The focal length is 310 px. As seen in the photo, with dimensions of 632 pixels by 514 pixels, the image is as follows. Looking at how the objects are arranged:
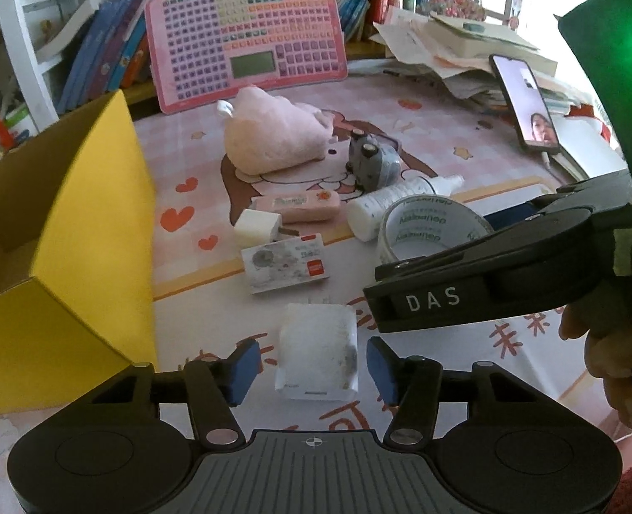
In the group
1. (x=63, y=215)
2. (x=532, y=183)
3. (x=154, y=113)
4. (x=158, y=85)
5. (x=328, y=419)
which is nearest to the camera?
(x=63, y=215)

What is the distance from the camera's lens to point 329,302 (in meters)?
0.210

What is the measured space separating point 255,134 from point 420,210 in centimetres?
14.9

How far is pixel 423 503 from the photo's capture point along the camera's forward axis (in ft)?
0.127

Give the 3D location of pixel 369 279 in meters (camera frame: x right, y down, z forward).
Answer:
(0.038, 0.016, 0.221)

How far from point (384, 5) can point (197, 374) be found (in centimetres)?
68.9

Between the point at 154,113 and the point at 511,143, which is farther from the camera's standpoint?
the point at 154,113

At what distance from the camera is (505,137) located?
0.370 meters

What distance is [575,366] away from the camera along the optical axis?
0.167 metres

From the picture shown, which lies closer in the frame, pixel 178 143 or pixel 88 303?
pixel 88 303

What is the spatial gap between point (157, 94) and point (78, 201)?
378mm

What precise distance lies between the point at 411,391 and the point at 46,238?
0.471 ft

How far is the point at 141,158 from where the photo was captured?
10.09 inches

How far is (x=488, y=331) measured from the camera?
0.191m

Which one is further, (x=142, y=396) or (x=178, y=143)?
(x=178, y=143)

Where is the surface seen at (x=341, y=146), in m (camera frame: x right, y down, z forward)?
(0.028, -0.123, 0.335)

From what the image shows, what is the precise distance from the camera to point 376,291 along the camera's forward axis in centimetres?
11.3

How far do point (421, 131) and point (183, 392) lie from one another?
38.6 centimetres

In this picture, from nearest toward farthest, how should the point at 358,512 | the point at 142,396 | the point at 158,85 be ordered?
the point at 358,512, the point at 142,396, the point at 158,85

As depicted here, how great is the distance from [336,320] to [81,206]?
0.151 metres

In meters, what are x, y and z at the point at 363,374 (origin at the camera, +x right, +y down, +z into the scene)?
(0.029, 0.070, 0.177)

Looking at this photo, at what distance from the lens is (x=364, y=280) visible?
0.724ft

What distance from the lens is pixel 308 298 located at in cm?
21.2
